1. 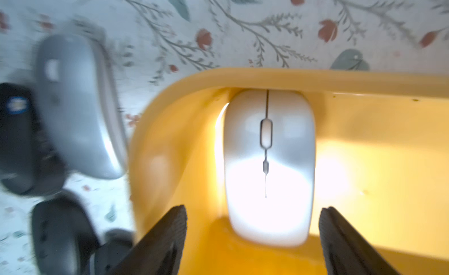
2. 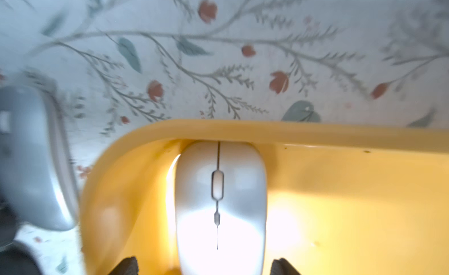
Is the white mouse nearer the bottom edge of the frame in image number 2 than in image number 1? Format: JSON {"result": "yes"}
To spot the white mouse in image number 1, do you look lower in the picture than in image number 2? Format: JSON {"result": "no"}
